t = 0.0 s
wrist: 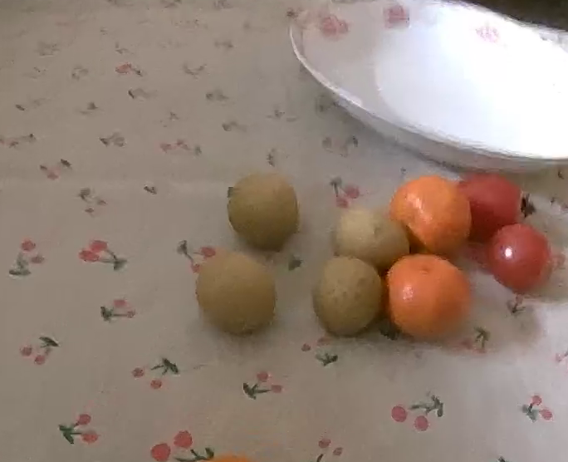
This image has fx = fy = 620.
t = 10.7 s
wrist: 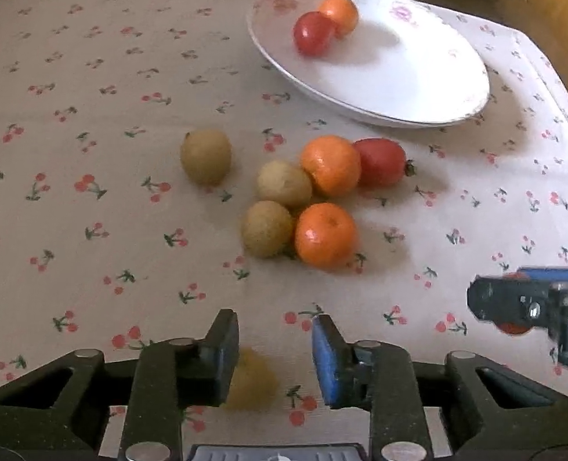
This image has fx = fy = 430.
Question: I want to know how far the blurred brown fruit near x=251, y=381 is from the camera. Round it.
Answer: About 19 centimeters.

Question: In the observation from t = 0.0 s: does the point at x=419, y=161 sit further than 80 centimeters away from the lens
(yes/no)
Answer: No.

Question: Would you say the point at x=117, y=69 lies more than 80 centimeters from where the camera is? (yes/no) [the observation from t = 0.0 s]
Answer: No.

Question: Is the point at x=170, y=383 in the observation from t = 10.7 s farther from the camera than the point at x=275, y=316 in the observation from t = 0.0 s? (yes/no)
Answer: No.

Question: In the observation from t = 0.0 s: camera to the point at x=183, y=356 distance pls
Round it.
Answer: About 21 centimeters.

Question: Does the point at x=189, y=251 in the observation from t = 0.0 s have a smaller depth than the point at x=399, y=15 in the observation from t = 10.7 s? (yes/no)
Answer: Yes.

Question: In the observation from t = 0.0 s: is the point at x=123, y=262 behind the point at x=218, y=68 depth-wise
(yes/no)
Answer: No.

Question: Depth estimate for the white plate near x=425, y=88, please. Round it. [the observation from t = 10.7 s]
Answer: About 31 centimeters.

